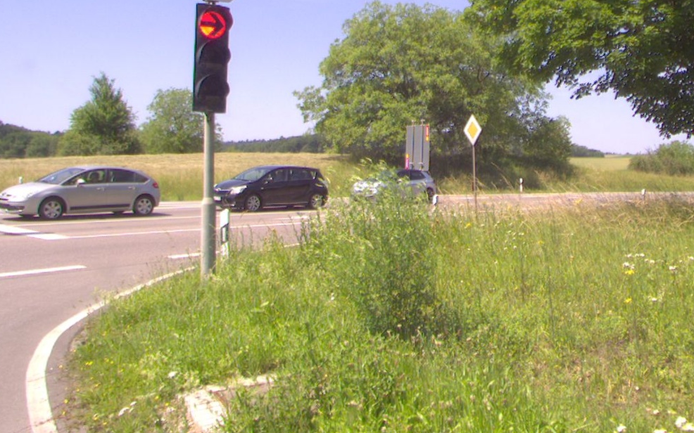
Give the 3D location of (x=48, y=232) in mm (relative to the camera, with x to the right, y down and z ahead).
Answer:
(-6716, 297, 17133)

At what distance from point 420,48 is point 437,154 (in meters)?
7.45

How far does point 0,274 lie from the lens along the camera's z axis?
1115 cm

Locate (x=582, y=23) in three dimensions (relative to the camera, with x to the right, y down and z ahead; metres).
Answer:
(4.23, -3.35, 11.83)

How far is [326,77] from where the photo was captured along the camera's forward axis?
57.0 m

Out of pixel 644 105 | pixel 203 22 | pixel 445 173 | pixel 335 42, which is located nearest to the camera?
pixel 203 22

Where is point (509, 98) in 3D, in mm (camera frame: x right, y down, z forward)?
(12473, -8686, 51388)

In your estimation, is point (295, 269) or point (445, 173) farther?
point (445, 173)

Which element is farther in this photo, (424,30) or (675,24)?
(424,30)

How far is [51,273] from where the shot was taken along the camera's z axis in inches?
444

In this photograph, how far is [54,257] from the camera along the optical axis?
12.9 m

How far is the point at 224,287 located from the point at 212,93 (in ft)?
6.74

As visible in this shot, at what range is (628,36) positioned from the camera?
12499 mm

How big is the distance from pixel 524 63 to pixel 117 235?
9785 mm

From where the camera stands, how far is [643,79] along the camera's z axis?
13320mm

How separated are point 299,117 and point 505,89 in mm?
17173

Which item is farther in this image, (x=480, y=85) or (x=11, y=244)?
(x=480, y=85)

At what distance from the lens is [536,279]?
675 centimetres

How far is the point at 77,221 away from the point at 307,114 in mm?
33802

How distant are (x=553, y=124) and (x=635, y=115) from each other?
1742 inches

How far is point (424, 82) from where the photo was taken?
4748cm

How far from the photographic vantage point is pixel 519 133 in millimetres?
57815

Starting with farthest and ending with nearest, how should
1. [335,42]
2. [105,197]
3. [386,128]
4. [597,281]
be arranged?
[335,42] > [386,128] > [105,197] > [597,281]
